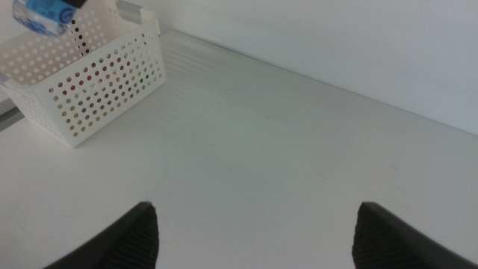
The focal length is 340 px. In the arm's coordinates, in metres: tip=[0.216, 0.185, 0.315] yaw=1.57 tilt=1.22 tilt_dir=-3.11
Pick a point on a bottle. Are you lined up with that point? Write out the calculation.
Bottle: pixel (45, 15)
Going straight down, the gripper lands: below the image
Error right in the image ≈ -0.250 m
Error up in the image ≈ 0.338 m
Image right, in the arm's axes = (cos(yaw), sin(yaw)) = (cos(1.57), sin(1.57)) = (0.001, 1.000)
Image up, in the arm's axes = (-sin(yaw), cos(yaw)) = (-1.000, 0.001)
Move = error right · image right + error up · image up = -0.250 · (0.001, 1.000) + 0.338 · (-1.000, 0.001) = (-0.338, -0.250) m
Goal = tip + move = (0.216, 0.185) + (-0.338, -0.250) = (-0.122, -0.065) m
Distance to move = √((-0.338)² + (-0.250)²) = 0.420 m
Lined up (within 0.02 m)? 0.420 ≥ 0.02, so no
